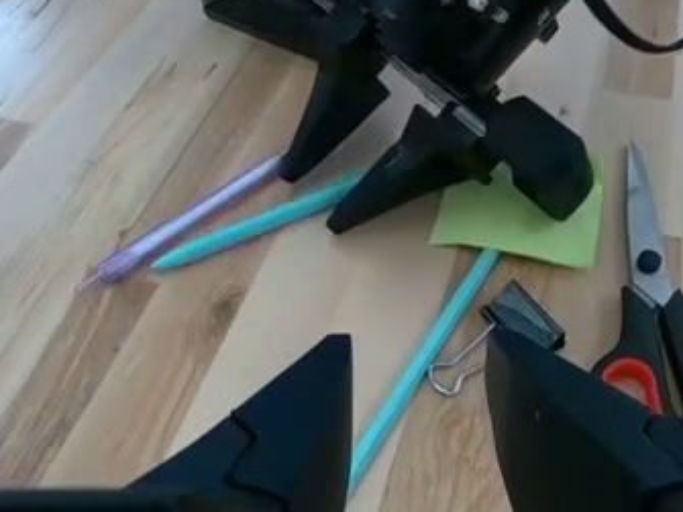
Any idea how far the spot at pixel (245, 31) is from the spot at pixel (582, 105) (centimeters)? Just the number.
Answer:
22.2
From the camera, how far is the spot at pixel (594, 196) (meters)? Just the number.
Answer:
0.315
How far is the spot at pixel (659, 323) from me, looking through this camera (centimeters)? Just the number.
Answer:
27.3
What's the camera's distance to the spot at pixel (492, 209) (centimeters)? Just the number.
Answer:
31.8
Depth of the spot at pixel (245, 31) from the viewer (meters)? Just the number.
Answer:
0.439
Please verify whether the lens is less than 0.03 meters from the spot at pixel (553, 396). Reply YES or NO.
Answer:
NO
